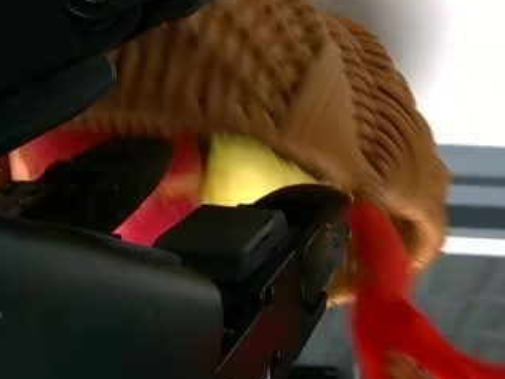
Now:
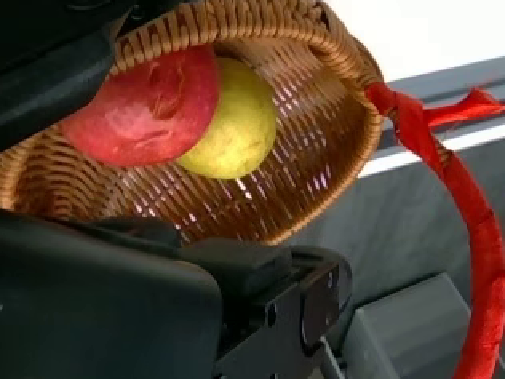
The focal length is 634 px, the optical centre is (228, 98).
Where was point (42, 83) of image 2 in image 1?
on the gripper
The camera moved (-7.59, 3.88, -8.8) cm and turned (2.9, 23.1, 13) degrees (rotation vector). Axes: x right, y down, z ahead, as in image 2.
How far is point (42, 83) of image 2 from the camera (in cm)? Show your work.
In image 1: it moves with the camera, so can't triangulate
Depth ≈ 8.0 cm
